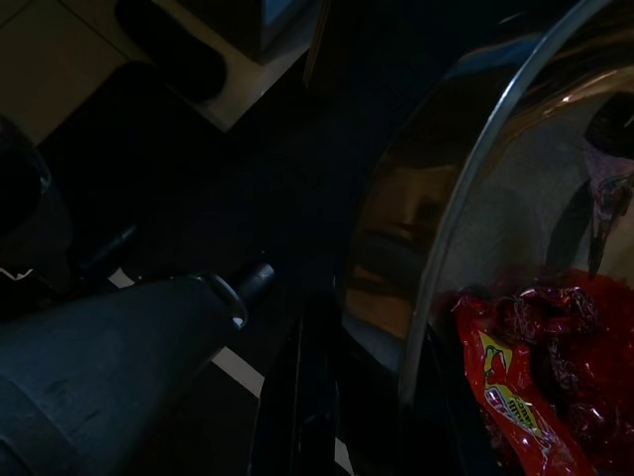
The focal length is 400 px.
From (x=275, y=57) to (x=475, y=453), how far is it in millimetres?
750

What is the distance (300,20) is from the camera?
0.73 metres

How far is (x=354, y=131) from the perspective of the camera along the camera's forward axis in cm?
71.6

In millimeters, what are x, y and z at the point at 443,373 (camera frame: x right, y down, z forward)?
(23, 24, 71)

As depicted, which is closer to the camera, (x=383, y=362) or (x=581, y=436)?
(x=383, y=362)

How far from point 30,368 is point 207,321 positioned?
0.13 m

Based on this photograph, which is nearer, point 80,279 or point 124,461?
point 124,461

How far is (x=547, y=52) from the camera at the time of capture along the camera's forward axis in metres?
0.06

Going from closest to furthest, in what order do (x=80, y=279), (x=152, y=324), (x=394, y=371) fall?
(x=394, y=371), (x=152, y=324), (x=80, y=279)

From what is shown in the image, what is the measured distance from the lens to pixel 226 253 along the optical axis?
2.189 ft

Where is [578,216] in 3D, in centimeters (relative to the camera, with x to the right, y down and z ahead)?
(10.3, -0.8, 15.5)

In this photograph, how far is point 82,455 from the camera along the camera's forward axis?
5.56 inches

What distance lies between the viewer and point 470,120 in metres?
0.06

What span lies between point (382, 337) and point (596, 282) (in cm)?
13.3

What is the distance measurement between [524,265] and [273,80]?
645 mm

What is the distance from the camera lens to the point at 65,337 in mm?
160

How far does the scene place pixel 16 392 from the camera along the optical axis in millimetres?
135

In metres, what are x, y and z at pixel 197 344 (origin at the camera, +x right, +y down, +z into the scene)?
(-0.072, 0.066, 0.244)

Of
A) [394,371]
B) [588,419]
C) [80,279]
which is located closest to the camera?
[394,371]

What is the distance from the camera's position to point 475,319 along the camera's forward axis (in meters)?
0.15

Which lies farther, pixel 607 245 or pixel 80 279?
pixel 80 279

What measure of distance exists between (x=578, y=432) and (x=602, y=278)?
0.06 meters

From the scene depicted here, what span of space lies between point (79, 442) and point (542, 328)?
0.18 meters
